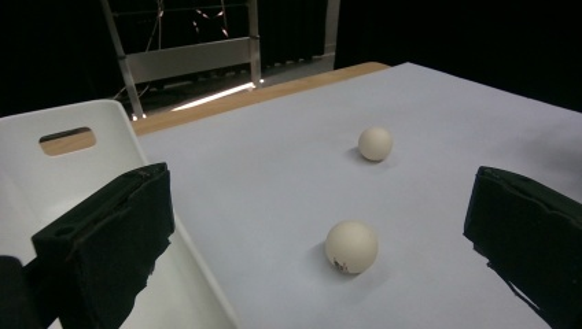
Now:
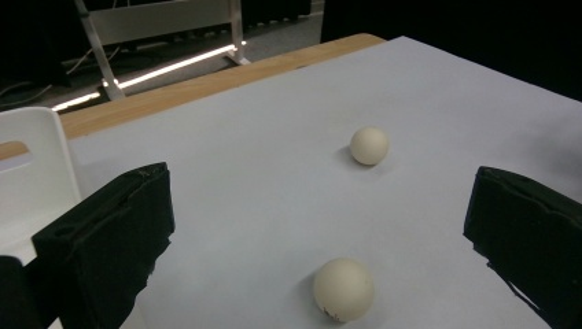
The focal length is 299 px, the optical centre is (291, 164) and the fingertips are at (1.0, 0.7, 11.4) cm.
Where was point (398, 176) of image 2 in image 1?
[403, 170]
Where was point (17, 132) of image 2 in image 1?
[89, 119]
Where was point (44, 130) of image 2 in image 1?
[109, 119]
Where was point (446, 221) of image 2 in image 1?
[448, 206]
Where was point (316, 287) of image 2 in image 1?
[327, 245]
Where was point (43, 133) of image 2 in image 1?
[108, 122]
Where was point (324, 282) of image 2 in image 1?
[333, 236]
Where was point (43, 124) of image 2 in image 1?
[109, 113]
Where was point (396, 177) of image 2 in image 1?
[400, 170]
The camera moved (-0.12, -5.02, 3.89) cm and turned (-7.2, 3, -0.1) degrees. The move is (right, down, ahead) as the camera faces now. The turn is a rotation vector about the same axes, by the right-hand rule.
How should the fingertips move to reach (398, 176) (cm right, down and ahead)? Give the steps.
In image 1: (403, 170)
Lens distortion: small
With the camera's turn undone = (403, 170) rotated by (7.2, -3, 0.1) degrees = (386, 133)
Parallax in y = 133 - 176 = -43 px
Pixels from centre = 133 - 164 = -31 px
Depth = (focal length · move down - pixels from centre · move ahead) / parallax = (299 · (-5.02) - (-31) · 3.89) / (-43) = (-1500.98 - (-120.59)) / (-43) = -1380.39 / (-43) = 32.1 cm
Right of the camera = (x - centre x) · depth / focal length = (398 - 291) · 32.1 / 299 = 11.5 cm
Down from the camera = (y - centre y) · depth / focal length = (176 - 164) · 32.1 / 299 = 1.3 cm
Offset = (right, down, depth) - fingertips = (11.5, 1.3, 32.1) - (1.0, 0.7, 11.4) = (10.5, 0.6, 20.7) cm
Between the fingers? no
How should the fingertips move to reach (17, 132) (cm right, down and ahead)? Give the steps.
In image 1: (89, 119)
Lens distortion: small
With the camera's turn undone = (89, 119) rotated by (7.2, -3, 0.1) degrees = (59, 77)
Parallax in y = 77 - 132 = -55 px
Pixels from centre = 77 - 164 = -87 px
Depth = (focal length · move down - pixels from centre · move ahead) / parallax = (299 · (-5.02) - (-87) · 3.89) / (-55) = (-1500.98 - (-338.43)) / (-55) = -1162.55 / (-55) = 21.1 cm
Right of the camera ≈ -19.5 cm
Down from the camera ≈ -2.3 cm
Offset = (right, down, depth) - fingertips = (-19.5, -2.3, 21.1) - (1.0, 0.7, 11.4) = (-20.5, -3.0, 9.7) cm
Between the fingers? no
